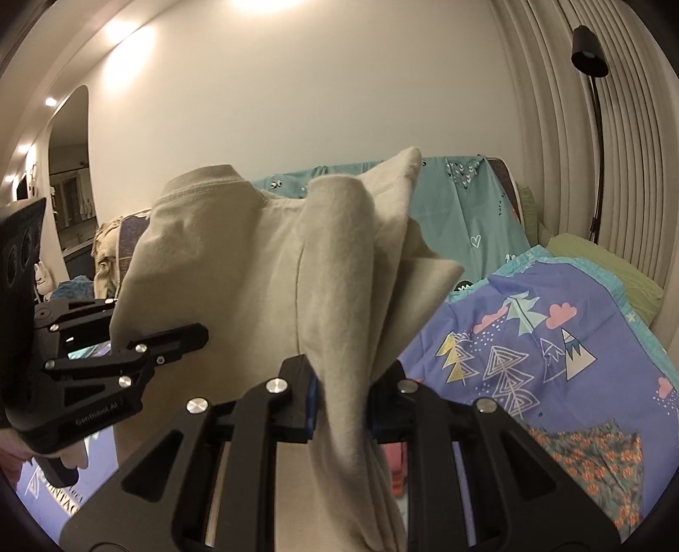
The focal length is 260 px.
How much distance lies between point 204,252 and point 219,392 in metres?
0.10

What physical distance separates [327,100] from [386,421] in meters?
1.23

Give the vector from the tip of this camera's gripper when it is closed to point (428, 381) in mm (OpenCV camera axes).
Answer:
(175, 184, 331)

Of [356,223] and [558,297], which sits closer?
[356,223]

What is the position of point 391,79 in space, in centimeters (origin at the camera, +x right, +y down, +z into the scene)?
(23.8, -86.3, 94.3)

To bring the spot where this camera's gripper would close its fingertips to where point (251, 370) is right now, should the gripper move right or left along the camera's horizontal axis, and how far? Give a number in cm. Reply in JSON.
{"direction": "left", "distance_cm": 6.1}

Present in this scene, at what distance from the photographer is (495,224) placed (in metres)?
0.81

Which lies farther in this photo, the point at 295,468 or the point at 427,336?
the point at 427,336

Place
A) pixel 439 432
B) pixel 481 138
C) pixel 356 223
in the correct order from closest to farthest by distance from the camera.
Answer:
pixel 439 432 → pixel 356 223 → pixel 481 138

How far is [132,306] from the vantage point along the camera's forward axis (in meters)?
0.13

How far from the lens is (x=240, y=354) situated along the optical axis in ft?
0.55

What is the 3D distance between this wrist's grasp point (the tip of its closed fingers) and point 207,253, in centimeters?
11.6

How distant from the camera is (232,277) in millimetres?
184

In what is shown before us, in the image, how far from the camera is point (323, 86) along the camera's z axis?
973 millimetres

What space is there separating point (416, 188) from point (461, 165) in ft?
0.73

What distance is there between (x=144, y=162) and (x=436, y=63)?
165.5cm

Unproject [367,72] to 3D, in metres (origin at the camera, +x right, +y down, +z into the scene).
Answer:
(0.128, -0.895, 0.939)

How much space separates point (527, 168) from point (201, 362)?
4.785ft

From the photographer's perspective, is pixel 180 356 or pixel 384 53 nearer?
pixel 180 356

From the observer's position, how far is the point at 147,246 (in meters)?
0.14

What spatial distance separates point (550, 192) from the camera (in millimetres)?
866

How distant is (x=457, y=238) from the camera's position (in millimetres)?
863

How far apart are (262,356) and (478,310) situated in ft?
1.85

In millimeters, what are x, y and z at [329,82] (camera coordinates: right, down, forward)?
(-44, -847, 965)

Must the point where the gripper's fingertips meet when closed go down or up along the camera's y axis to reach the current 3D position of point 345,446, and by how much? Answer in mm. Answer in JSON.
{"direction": "down", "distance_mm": 24}

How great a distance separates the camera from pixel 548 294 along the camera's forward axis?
0.44 meters

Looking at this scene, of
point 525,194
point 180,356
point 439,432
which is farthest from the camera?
point 525,194
